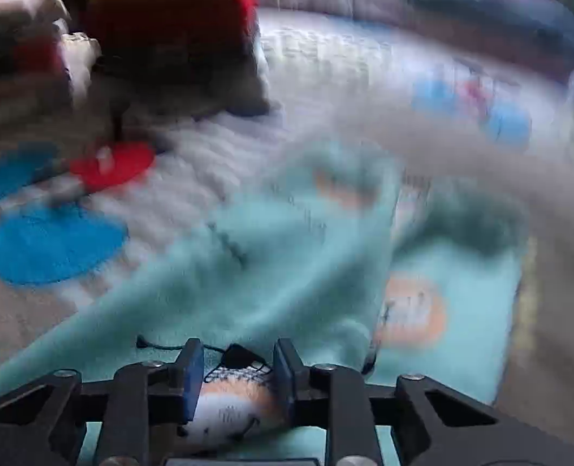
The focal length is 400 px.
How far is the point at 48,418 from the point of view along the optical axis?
6.0cm

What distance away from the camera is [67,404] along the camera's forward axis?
0.225 feet

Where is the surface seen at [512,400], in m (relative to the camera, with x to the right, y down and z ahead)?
(0.145, 0.101, 0.209)

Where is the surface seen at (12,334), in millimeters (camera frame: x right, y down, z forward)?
(-177, 65, 213)

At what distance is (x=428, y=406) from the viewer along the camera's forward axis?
7.4 cm

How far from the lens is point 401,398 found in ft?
0.271

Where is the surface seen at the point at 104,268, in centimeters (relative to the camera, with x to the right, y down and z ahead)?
(-13.6, 2.6, 28.1)

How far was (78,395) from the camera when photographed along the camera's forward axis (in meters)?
0.077

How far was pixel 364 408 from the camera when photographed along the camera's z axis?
7.7 cm

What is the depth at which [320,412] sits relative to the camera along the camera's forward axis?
0.091m

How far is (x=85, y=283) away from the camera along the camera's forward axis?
0.265 metres

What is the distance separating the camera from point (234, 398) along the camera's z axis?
0.427 feet

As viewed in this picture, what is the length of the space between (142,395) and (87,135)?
18.00 inches
